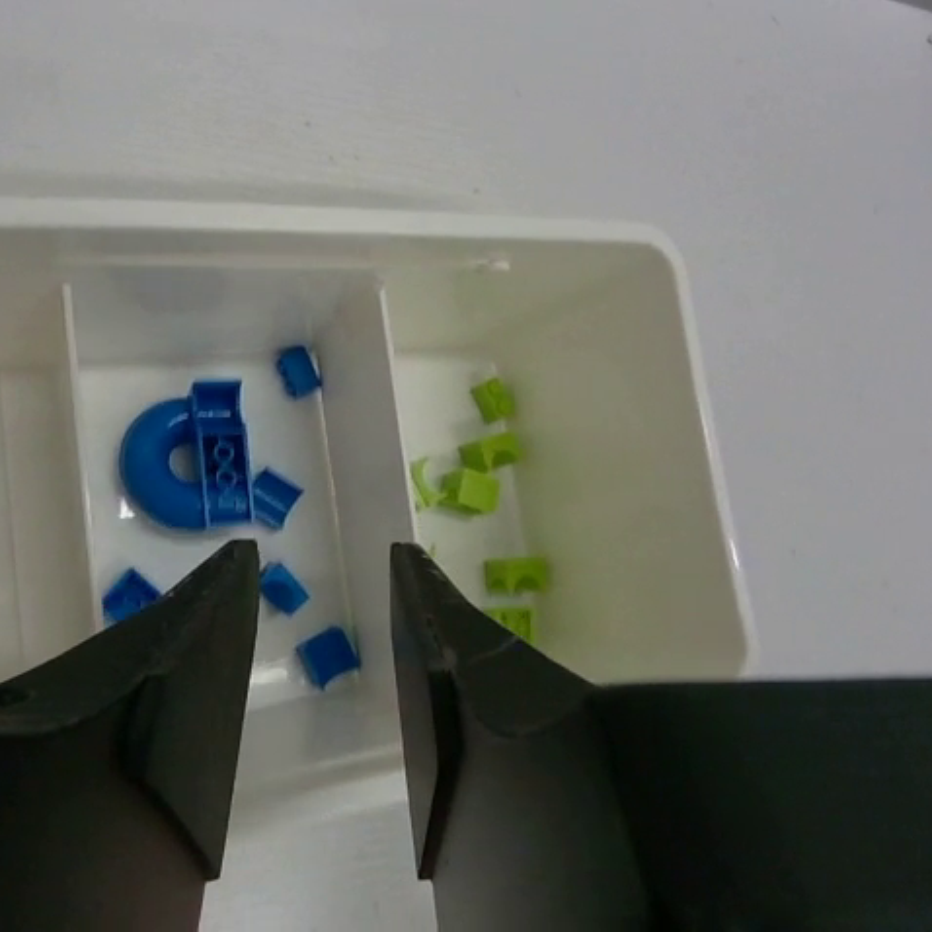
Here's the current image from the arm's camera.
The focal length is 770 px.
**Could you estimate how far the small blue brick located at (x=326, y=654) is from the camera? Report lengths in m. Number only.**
0.259

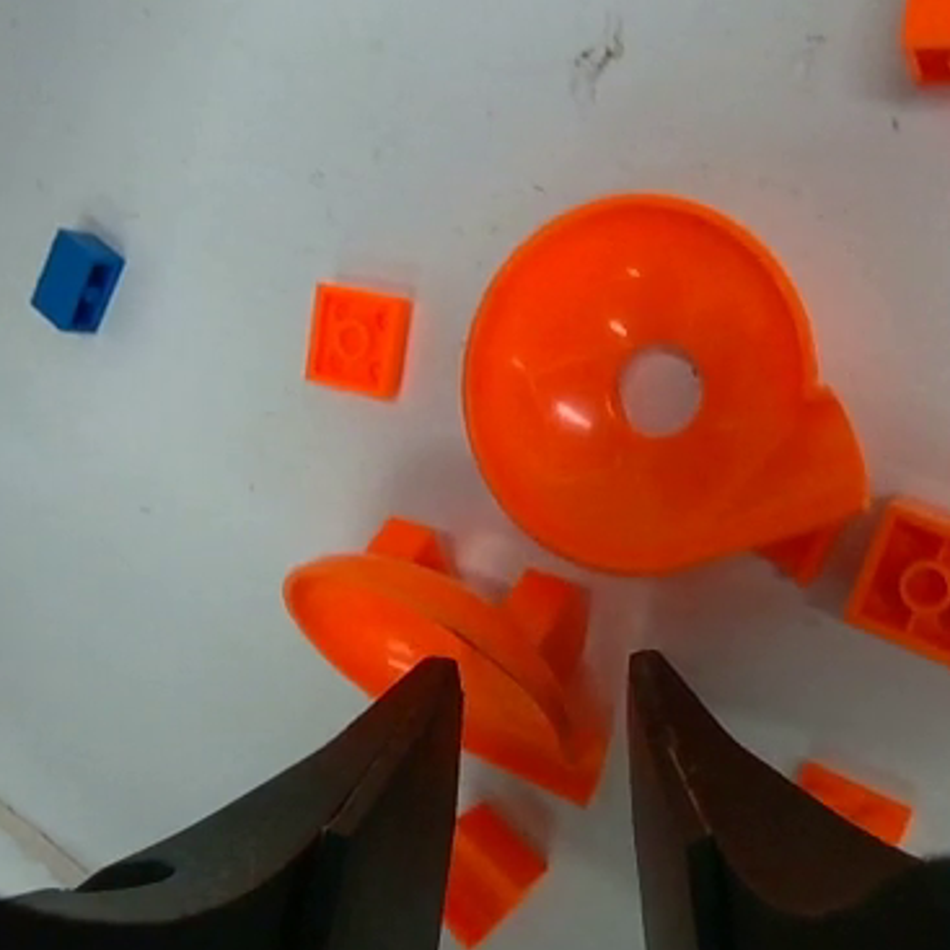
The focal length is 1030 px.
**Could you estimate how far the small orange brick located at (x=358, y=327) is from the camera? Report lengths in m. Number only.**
0.162

